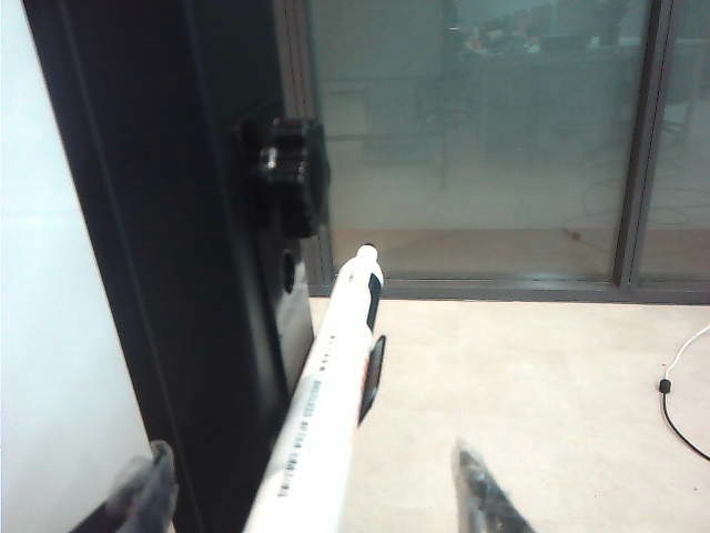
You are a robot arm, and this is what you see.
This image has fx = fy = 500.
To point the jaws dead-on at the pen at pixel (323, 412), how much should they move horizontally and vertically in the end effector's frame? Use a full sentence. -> The sideways and vertical offset from the gripper's axis to the pen at pixel (323, 412) is 0.002 meters right and 0.007 meters up.
